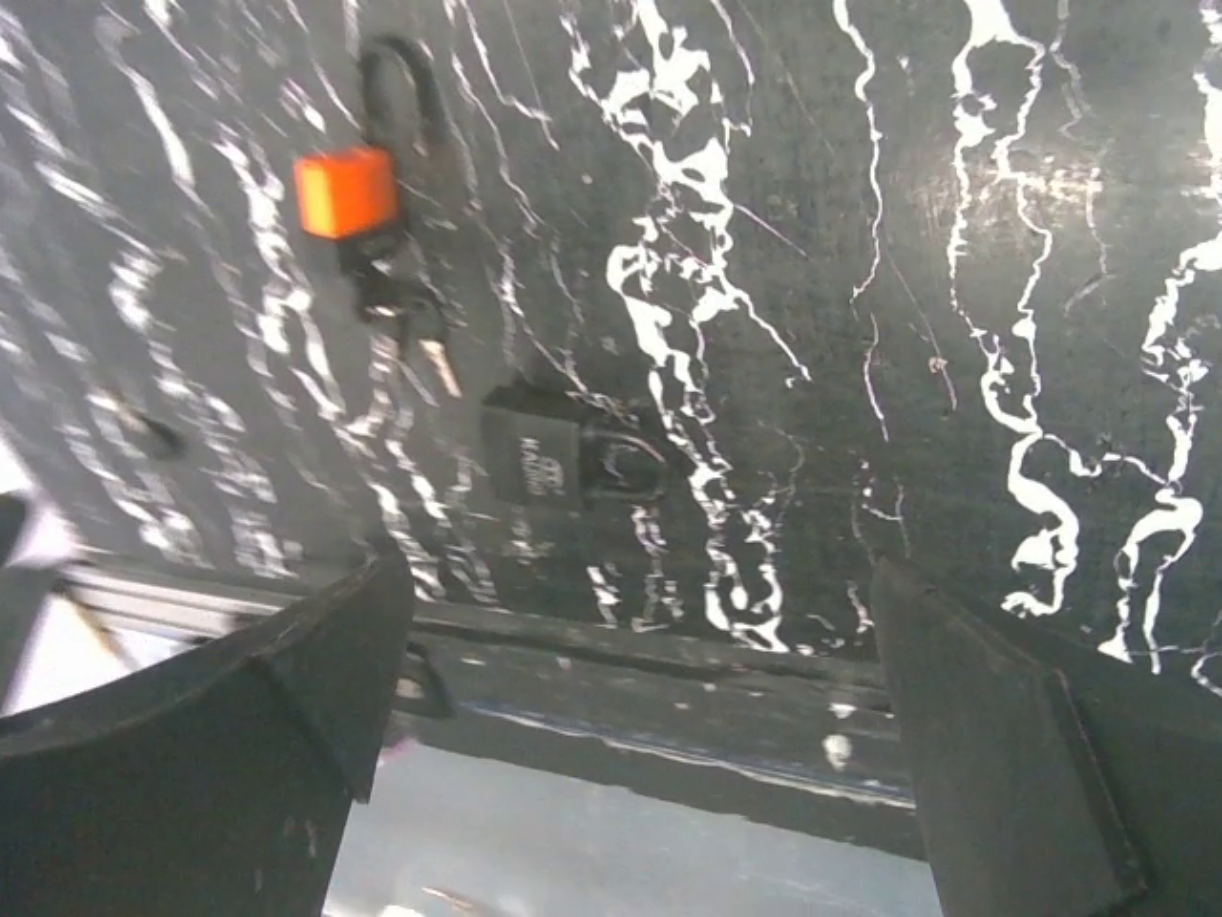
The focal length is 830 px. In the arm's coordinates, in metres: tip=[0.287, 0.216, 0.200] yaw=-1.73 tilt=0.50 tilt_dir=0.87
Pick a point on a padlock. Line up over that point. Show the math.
Padlock: at (560, 453)
Where the gripper would land: (851, 234)
Offset right in the image ≈ -0.109 m
Offset up in the image ≈ -0.108 m
Image right, in the arm's axes = (cos(yaw), sin(yaw)) = (cos(-1.73), sin(-1.73)) = (-0.159, -0.987)
Image up, in the arm's axes = (-sin(yaw), cos(yaw)) = (0.987, -0.159)
Move = offset right · image right + offset up · image up = -0.109 · (-0.159, -0.987) + (-0.108) · (0.987, -0.159) = (-0.089, 0.125) m
Goal = tip + move = (0.287, 0.216) + (-0.089, 0.125) = (0.198, 0.341) m
Length of the move = √((-0.089)² + 0.125²) = 0.153 m
Lined up to begin with (within 0.02 m)? 0.153 ≥ 0.02, so no
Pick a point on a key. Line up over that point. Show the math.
Key: at (442, 363)
Where the gripper would land: (851, 234)
Offset right in the image ≈ -0.184 m
Offset up in the image ≈ -0.089 m
Image right, in the arm's axes = (cos(yaw), sin(yaw)) = (cos(-1.73), sin(-1.73)) = (-0.159, -0.987)
Image up, in the arm's axes = (-sin(yaw), cos(yaw)) = (0.987, -0.159)
Move = offset right · image right + offset up · image up = -0.184 · (-0.159, -0.987) + (-0.089) · (0.987, -0.159) = (-0.059, 0.196) m
Goal = tip + move = (0.287, 0.216) + (-0.059, 0.196) = (0.228, 0.412) m
Length of the move = √((-0.059)² + 0.196²) = 0.205 m
Lined up to begin with (within 0.02 m)? 0.205 ≥ 0.02, so no
